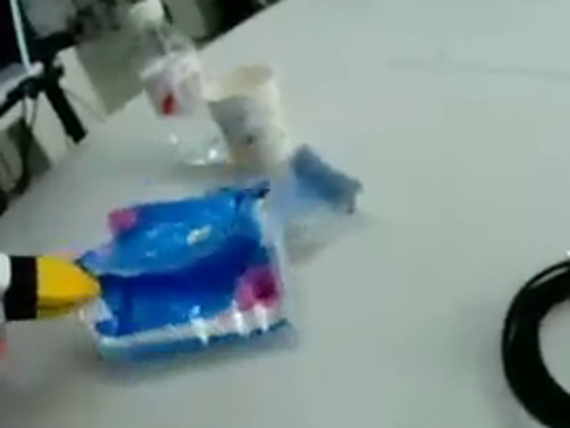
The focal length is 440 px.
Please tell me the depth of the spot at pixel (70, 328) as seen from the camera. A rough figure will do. 32 centimeters
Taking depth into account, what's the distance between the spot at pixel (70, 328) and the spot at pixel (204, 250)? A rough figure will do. 15 centimeters
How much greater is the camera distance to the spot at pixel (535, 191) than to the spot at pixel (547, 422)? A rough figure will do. 12 centimeters
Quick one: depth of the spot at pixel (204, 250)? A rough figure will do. 27 centimeters
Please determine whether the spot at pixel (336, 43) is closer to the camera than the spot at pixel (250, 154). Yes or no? no
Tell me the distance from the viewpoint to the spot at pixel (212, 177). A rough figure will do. 43 centimeters
